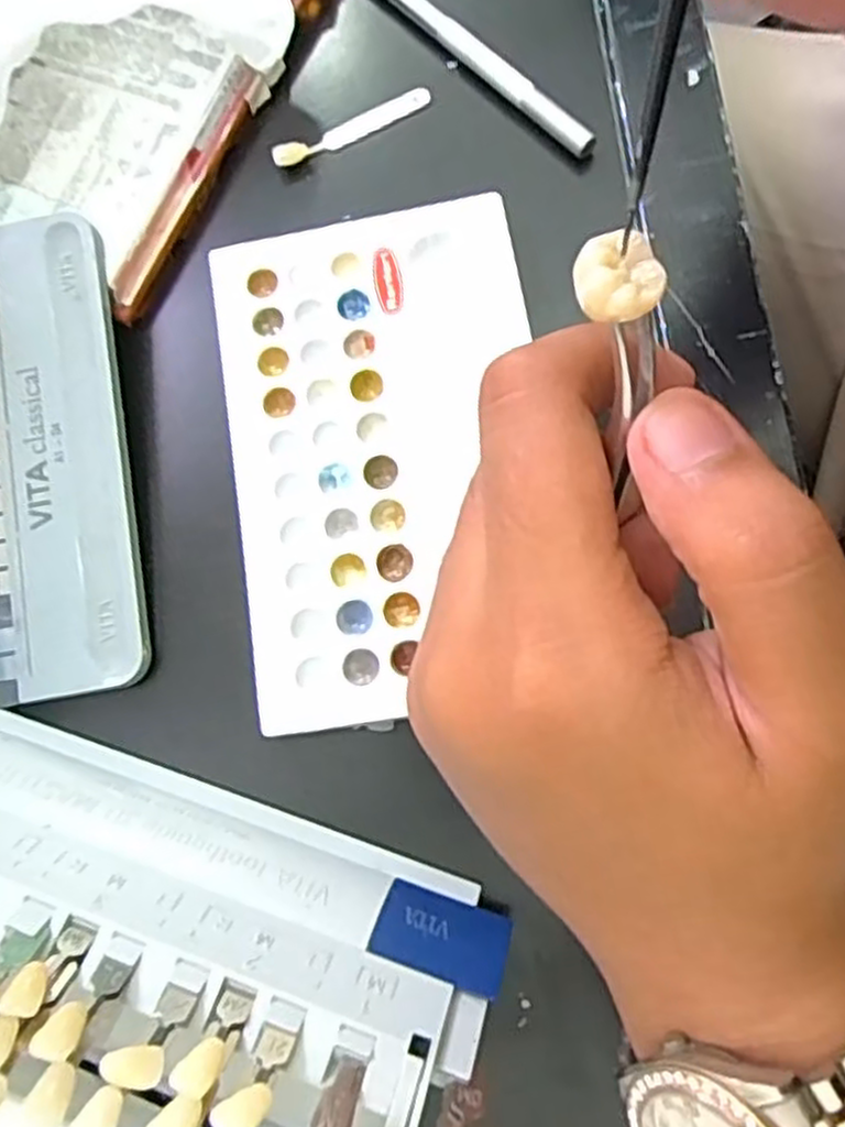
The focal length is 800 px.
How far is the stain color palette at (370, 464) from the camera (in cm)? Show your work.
Endpoints: (338, 222), (394, 723)
Actual size ~ 14.7 cm
Apparent size = sqrt((394 - 338)**2 + (723 - 222)**2) = 504 px
Depth = focal length * actual size / apparent size = 800 * 14.7 / 504 = 23.3 cm
